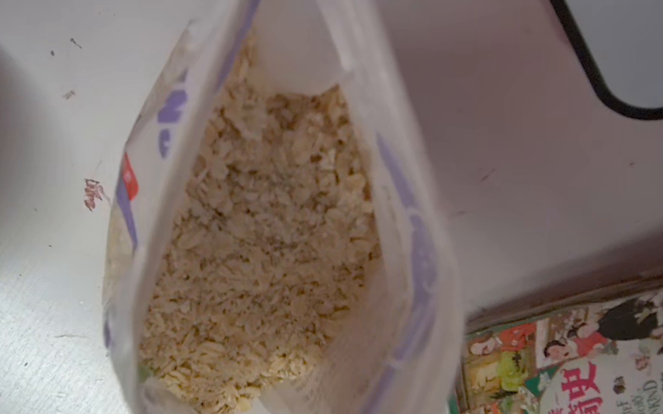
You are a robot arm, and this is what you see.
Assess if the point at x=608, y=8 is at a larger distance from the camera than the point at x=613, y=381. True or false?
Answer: false
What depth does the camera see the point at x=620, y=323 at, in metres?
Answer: 0.312
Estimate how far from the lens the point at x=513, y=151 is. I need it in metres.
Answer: 0.311
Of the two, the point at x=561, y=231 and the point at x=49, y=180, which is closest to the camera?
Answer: point at x=49, y=180
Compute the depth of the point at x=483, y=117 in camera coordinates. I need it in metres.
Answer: 0.305
